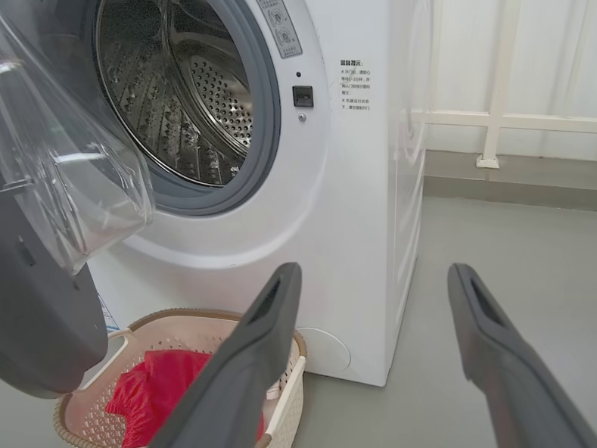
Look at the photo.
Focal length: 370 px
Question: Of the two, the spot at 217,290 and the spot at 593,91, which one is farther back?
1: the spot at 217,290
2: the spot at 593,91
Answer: 2

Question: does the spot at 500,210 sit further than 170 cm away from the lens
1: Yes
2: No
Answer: 2

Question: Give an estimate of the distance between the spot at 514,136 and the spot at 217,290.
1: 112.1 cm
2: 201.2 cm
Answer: 1

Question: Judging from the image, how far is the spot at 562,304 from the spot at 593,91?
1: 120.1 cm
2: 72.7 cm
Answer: 2

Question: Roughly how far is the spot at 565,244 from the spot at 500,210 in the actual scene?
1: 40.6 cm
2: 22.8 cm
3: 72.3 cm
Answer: 2

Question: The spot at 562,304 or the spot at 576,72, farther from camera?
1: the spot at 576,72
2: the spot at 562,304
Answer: 1

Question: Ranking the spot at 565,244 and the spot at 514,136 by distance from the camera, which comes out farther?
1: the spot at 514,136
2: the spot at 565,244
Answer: 1

